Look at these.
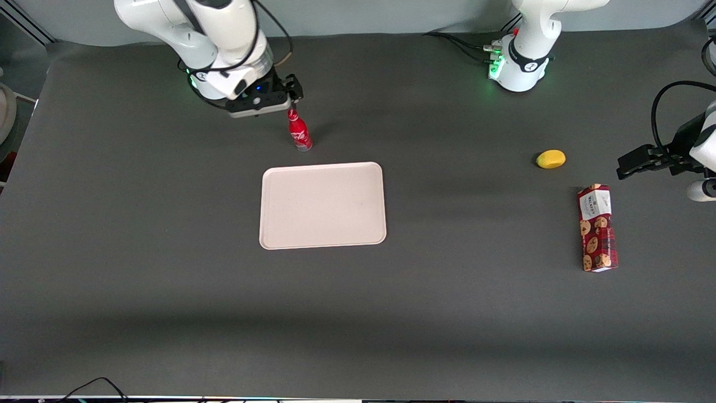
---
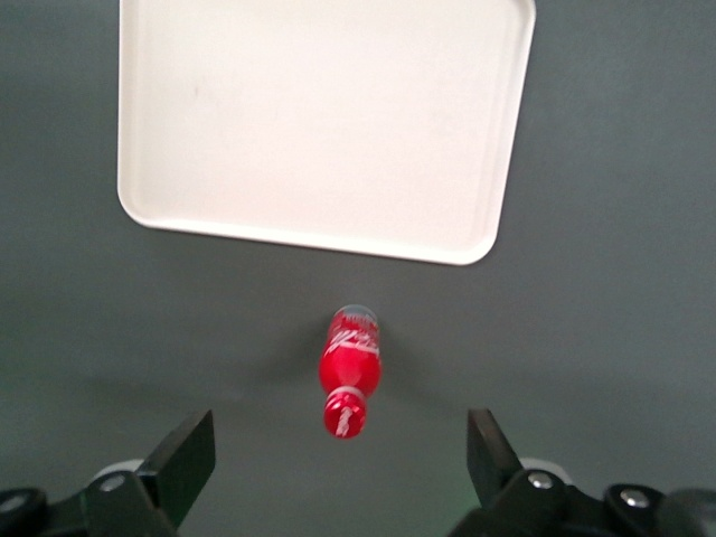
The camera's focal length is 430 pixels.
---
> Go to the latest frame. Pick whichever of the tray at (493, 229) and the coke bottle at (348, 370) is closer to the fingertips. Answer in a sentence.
The coke bottle, it's closer.
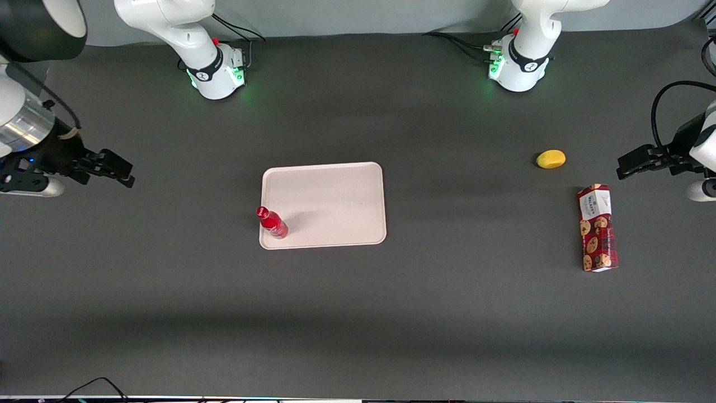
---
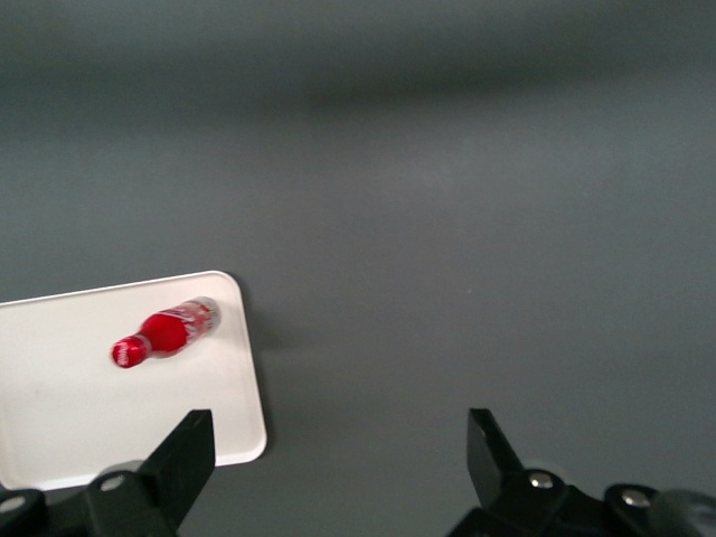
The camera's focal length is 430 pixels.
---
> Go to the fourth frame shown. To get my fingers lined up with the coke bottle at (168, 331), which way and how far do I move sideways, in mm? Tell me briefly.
Just about 201 millimeters to the left.
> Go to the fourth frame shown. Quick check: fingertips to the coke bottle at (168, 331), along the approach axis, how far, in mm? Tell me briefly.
Estimated 300 millimeters.
